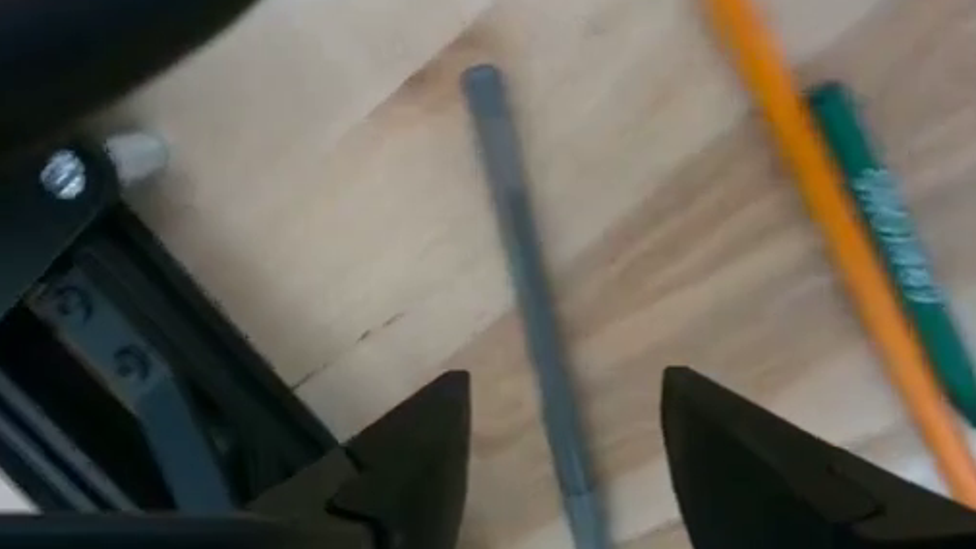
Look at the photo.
My fingers vs the orange pencil at (799,151): how far apart, left to right? 5.0 cm to the right
how far forward must the claw go to be level with the green pen at (895,256) 3.4 cm
How far left or right of the fingertips is the grey pencil at (538,325)? 0.4 cm to the left
